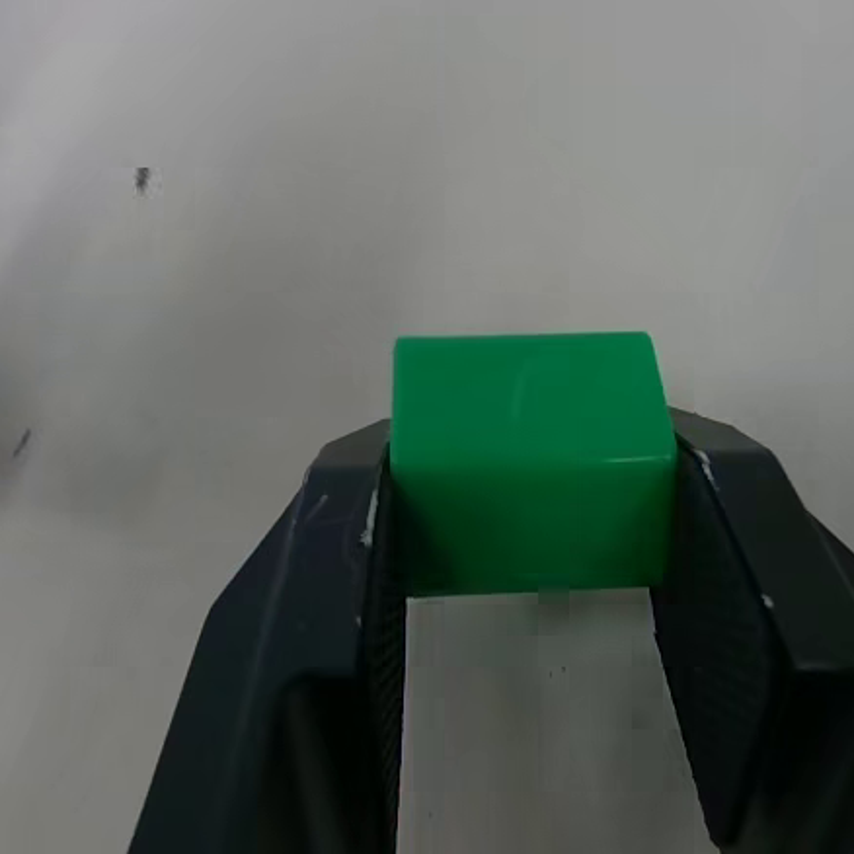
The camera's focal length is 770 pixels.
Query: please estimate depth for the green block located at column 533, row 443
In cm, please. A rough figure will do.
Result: about 8 cm
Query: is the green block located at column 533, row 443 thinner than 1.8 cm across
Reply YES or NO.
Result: NO
